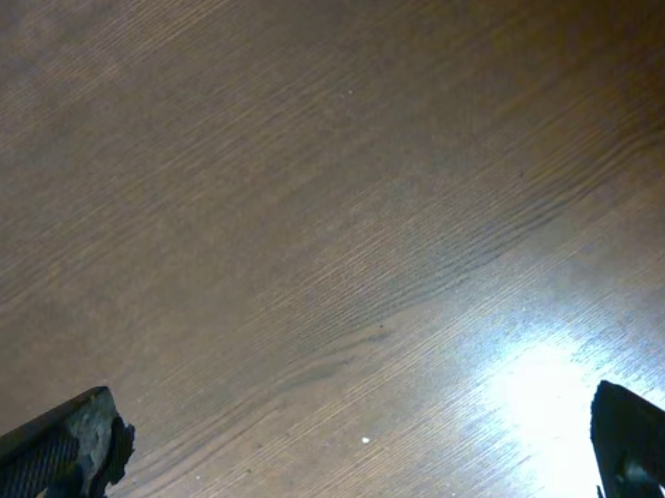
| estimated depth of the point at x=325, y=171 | 35 cm |
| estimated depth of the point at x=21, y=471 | 6 cm |
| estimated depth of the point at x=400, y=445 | 36 cm |
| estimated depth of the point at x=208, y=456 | 35 cm |
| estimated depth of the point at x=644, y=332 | 37 cm |
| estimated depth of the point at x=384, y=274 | 35 cm |
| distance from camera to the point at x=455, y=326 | 36 cm |
